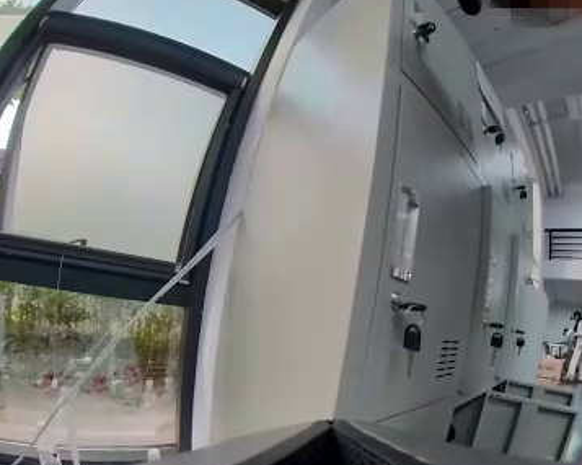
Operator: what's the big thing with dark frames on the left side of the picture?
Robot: a window
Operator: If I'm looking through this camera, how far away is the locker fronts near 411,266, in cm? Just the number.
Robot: 25.4
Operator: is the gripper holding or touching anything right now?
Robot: no, it doesn't look like anything is being held in view.
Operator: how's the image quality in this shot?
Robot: it's lit by daylight but a bit soft, with wide-angle distortion bending the straight lines.
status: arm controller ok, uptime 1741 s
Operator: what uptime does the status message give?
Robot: 1741 s
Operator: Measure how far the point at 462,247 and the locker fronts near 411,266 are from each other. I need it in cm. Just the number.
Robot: 15.7
